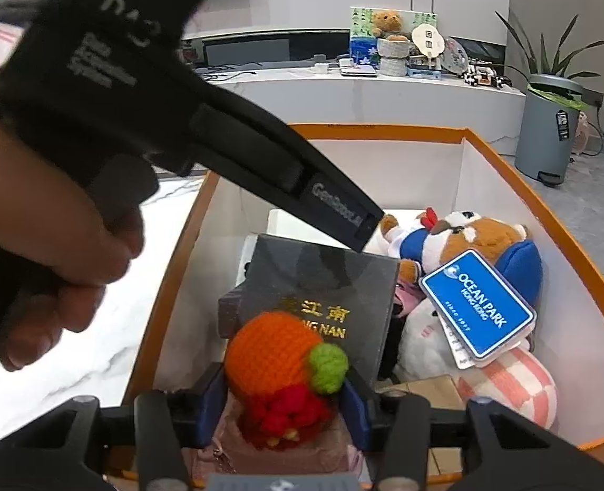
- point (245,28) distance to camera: 160 centimeters
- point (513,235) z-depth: 22 centimeters
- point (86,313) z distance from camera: 11 centimeters
